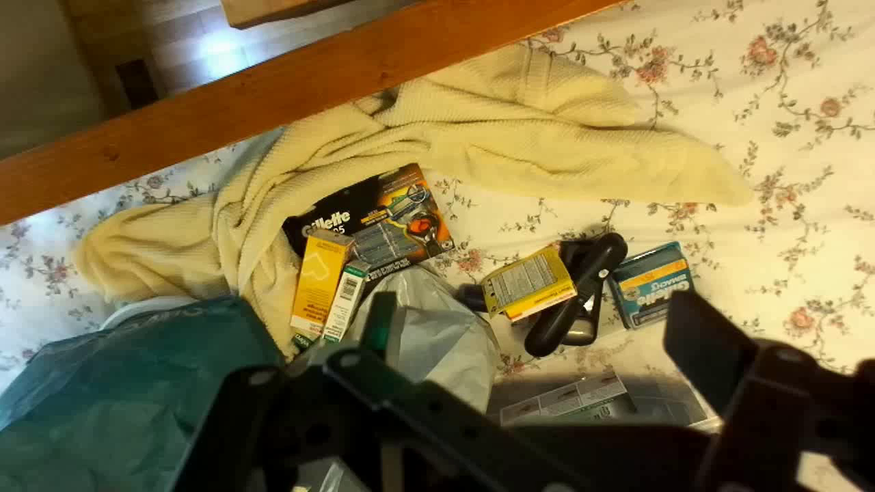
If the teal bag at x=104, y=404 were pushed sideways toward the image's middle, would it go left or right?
right
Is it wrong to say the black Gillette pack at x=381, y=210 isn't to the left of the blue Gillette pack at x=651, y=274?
yes
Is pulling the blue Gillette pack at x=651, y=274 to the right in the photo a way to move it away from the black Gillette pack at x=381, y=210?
yes
